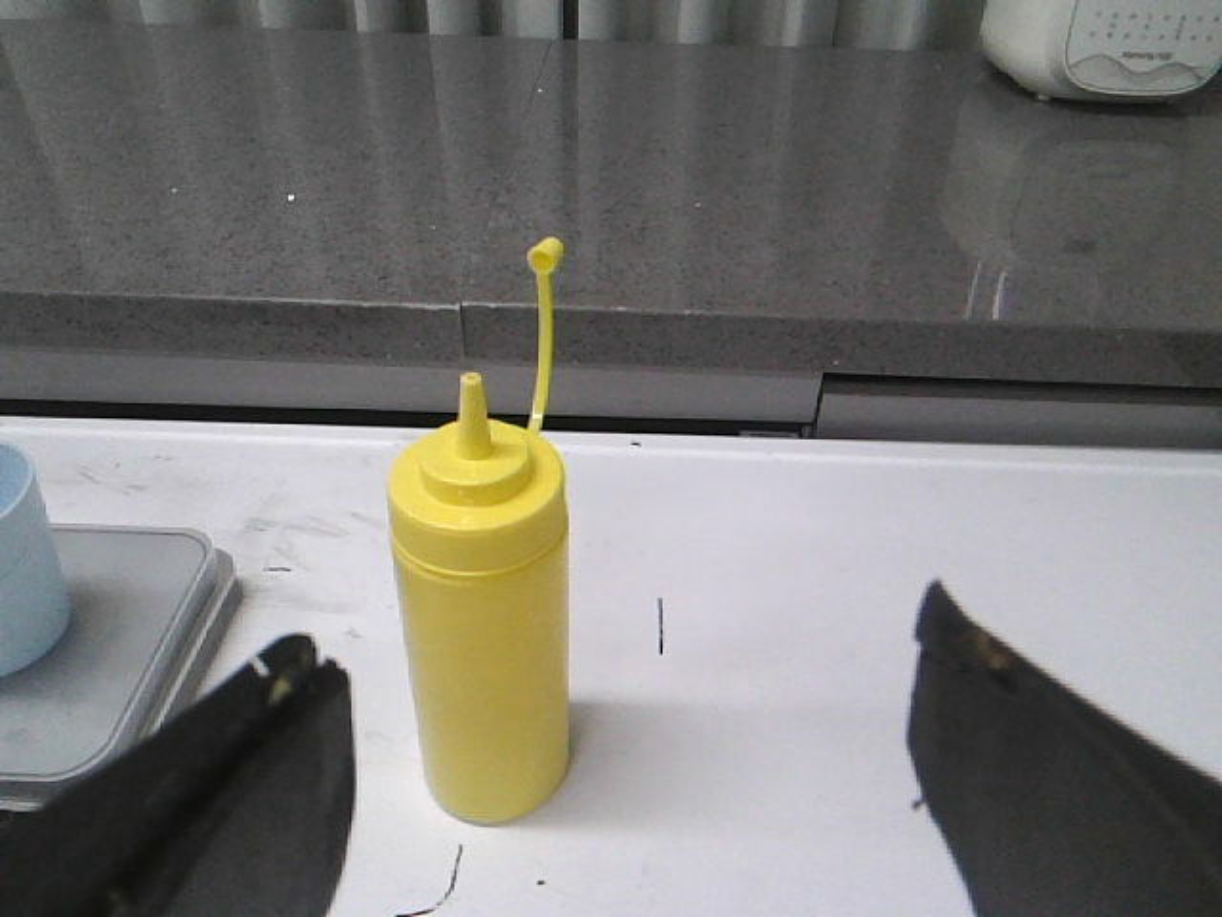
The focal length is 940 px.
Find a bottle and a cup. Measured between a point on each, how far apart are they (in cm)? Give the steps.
Bottle: pixel (478, 488), depth ≈ 30.1 cm
Cup: pixel (35, 610), depth ≈ 39.5 cm
Offset in the image plane ≈ 20.4 cm
Depth offset = 39.5 - 30.1 = 9.4 cm
Distance = √(offset in the image plane² + depth offset²) = √(20.4² + 9.4²) = 22.5 cm
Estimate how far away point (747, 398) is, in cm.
60.3
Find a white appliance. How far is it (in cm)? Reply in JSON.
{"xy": [1066, 48], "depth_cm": 82.4}
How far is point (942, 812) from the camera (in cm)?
9.8
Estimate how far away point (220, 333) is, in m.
0.567
